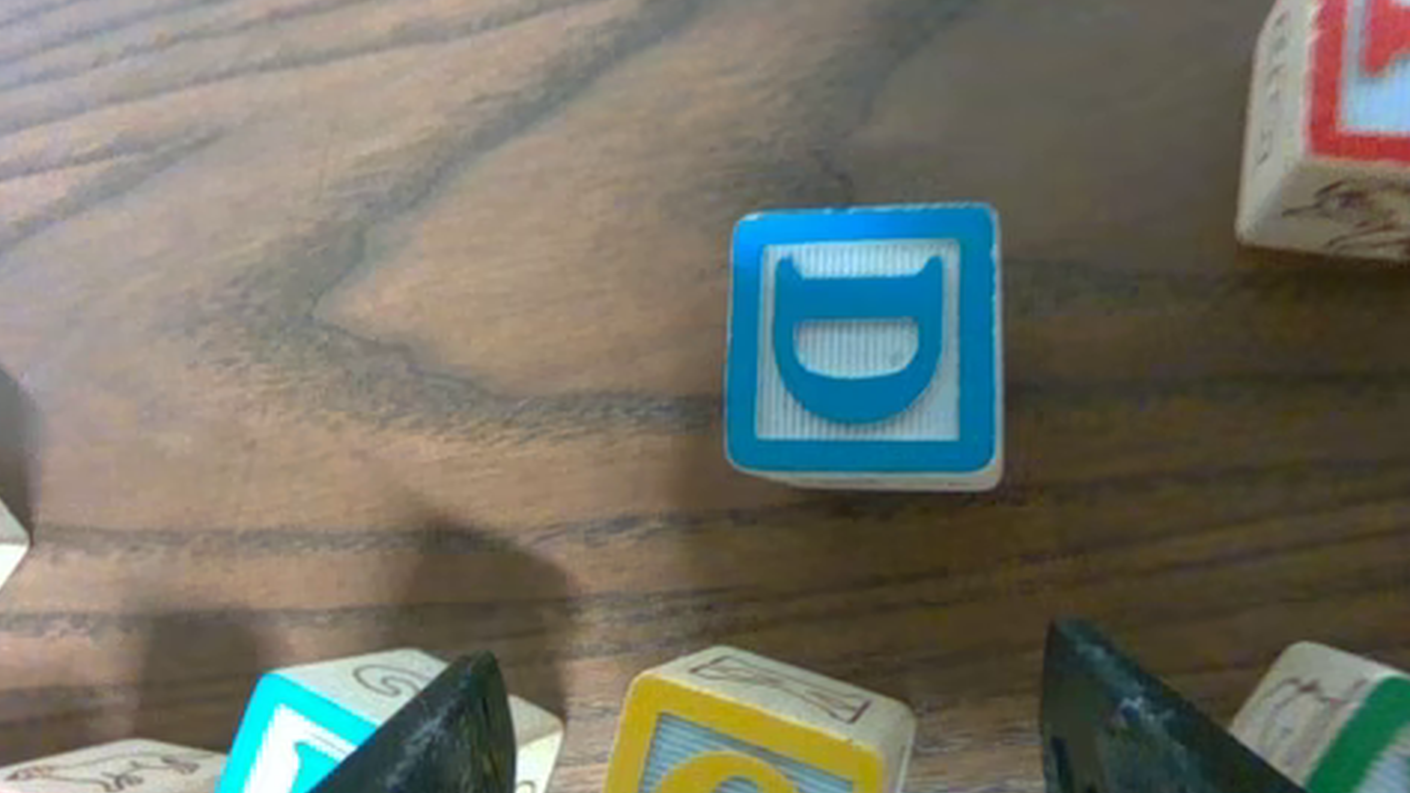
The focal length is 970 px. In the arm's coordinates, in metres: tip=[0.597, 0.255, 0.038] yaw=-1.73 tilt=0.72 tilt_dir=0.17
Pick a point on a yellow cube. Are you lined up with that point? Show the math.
Yellow cube: pixel (761, 752)
Going straight down, the gripper lands at: (768, 717)
Gap right in the image: about 0.000 m
Gap up in the image: about -0.004 m
Image right, in the arm's axes = (cos(yaw), sin(yaw)) = (cos(-1.73), sin(-1.73)) = (-0.159, -0.987)
Image up, in the arm's axes = (-sin(yaw), cos(yaw)) = (0.987, -0.159)
Move = gap right * image right + gap up * image up = 0.000 * (-0.159, -0.987) + (-0.004) * (0.987, -0.159) = (-0.004, 0.001) m
New position = tip + move = (0.597, 0.255) + (-0.004, 0.001) = (0.593, 0.256) m
Length of the move = sqrt((-0.004)^2 + 0.001^2) = 0.004 m
Lined up (within 0.02 m)? 0.004 < 0.02, so yes
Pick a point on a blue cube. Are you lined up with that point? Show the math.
Blue cube: pixel (865, 284)
Going straight down, the gripper lands at: (768, 717)
Gap right in the image: about 0.012 m
Gap up in the image: about 0.046 m
Image right, in the arm's axes = (cos(yaw), sin(yaw)) = (cos(-1.73), sin(-1.73)) = (-0.159, -0.987)
Image up, in the arm's axes = (-sin(yaw), cos(yaw)) = (0.987, -0.159)
Move = gap right * image right + gap up * image up = 0.012 * (-0.159, -0.987) + 0.046 * (0.987, -0.159) = (0.043, -0.019) m
New position = tip + move = (0.597, 0.255) + (0.043, -0.019) = (0.640, 0.236) m
Length of the move = sqrt(0.043^2 + (-0.019)^2) = 0.047 m
Lined up (within 0.02 m)? 0.047 >= 0.02, so no
